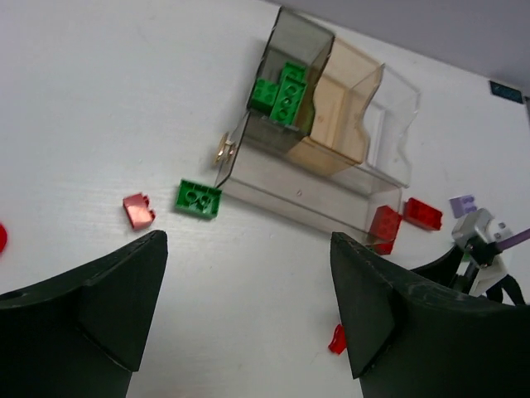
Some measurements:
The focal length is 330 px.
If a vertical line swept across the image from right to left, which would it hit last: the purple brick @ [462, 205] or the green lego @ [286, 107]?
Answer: the green lego
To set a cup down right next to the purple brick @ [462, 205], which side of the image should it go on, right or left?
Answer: right
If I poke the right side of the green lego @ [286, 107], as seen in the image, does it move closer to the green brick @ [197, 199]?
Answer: yes
